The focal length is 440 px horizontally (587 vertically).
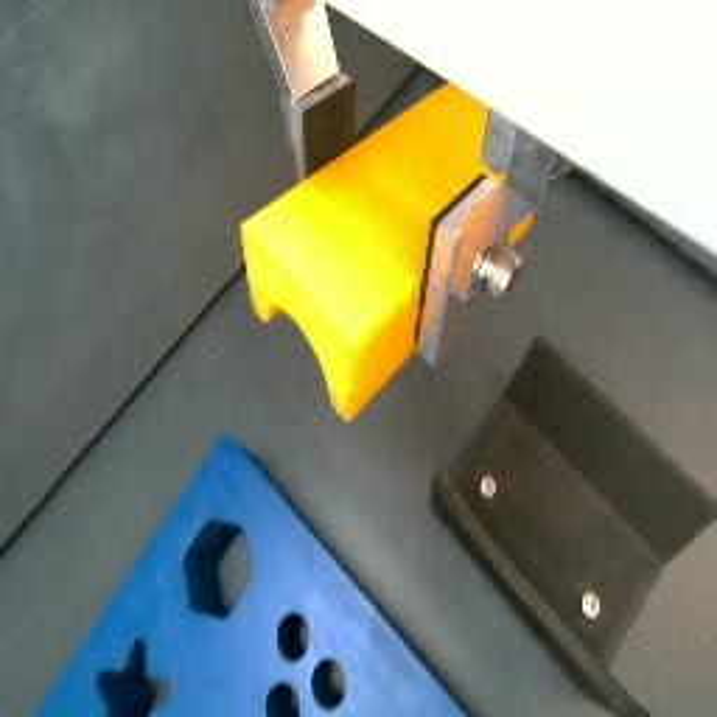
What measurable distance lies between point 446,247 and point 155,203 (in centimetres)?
28.8

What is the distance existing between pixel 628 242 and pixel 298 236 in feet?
0.998

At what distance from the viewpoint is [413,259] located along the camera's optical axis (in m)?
0.125

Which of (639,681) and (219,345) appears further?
(219,345)

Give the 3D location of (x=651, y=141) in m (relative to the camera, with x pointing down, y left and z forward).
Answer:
(-0.024, -0.044, 0.063)

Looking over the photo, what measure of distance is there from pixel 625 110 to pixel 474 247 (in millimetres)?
47

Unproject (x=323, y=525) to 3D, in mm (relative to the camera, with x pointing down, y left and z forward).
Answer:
(85, 18, 302)

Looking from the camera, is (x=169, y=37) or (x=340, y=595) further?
(x=169, y=37)

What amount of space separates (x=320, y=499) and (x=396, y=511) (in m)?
0.053

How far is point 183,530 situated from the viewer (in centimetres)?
26.4

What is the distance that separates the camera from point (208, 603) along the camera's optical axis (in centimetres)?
27.0

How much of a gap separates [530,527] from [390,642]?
0.108 m

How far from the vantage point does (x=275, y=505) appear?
26.0 centimetres

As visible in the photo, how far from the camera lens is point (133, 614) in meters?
0.254

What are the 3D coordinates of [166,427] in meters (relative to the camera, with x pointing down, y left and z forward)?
(0.039, 0.143, 0.341)

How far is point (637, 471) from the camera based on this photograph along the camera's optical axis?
0.845 ft

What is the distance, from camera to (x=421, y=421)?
313 millimetres

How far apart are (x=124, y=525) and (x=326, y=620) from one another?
177mm

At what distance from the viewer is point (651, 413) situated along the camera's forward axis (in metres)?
0.291

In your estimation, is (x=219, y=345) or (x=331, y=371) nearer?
(x=331, y=371)

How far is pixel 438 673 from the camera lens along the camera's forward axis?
0.871ft

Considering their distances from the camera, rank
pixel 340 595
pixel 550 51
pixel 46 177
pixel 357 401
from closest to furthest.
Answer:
1. pixel 550 51
2. pixel 357 401
3. pixel 340 595
4. pixel 46 177

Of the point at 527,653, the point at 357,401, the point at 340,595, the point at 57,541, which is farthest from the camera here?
the point at 57,541
